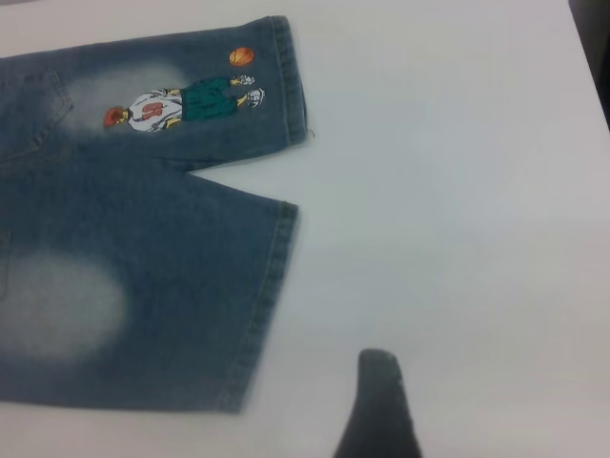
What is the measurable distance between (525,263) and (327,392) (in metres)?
0.184

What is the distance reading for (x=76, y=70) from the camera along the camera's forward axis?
0.643 metres

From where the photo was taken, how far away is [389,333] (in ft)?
1.465

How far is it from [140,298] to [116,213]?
94 millimetres

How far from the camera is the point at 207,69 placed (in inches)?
24.19

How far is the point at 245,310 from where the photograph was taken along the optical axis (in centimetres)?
47.7

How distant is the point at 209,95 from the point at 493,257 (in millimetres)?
324

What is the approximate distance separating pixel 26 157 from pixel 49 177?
0.112 feet

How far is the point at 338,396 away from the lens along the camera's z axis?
1.404 feet

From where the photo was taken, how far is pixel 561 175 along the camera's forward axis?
0.492m

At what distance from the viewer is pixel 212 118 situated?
0.582 m

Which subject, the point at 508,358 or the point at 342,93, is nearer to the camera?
the point at 508,358

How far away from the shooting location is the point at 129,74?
640 mm

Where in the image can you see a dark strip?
(591, 38)

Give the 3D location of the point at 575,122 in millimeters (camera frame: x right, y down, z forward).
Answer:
(243, -98, 516)

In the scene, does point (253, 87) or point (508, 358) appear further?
point (253, 87)

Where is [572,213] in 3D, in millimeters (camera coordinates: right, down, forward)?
(220, -17, 472)
